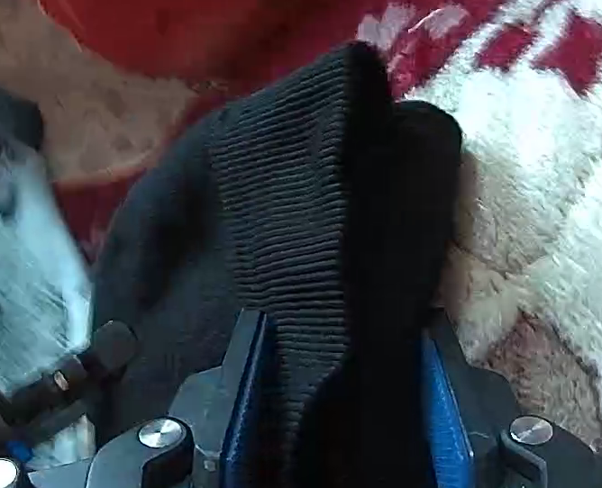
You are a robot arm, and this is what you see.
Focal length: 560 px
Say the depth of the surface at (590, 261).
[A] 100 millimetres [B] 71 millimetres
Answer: A
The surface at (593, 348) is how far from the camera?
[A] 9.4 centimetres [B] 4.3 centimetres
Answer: A
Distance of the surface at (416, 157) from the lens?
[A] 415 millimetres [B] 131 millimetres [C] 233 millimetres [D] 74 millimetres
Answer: B
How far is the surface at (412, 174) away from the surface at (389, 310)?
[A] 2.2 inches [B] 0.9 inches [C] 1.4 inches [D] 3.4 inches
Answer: C
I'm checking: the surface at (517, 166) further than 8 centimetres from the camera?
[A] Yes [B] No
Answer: A
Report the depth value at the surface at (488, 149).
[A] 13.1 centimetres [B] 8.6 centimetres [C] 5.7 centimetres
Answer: A
